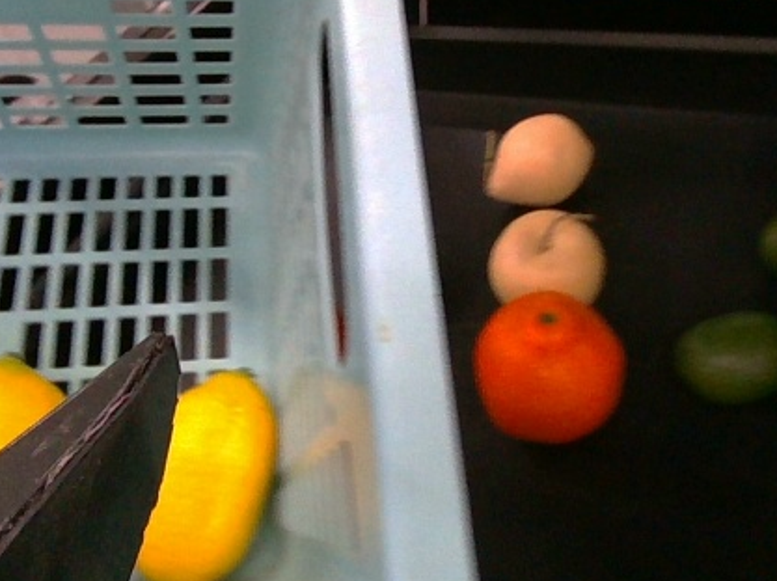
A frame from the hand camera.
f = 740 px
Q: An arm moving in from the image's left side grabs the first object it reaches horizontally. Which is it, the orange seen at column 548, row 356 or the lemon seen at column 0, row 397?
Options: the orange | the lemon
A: the lemon
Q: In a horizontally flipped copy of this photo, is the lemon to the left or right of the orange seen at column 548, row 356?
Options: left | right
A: right
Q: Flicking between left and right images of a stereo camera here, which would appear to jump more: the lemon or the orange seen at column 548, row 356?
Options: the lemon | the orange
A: the lemon
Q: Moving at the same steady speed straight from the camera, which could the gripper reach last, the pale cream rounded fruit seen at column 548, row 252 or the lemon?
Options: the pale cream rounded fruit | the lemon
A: the pale cream rounded fruit
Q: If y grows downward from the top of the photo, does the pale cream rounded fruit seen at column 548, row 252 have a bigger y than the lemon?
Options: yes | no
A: no
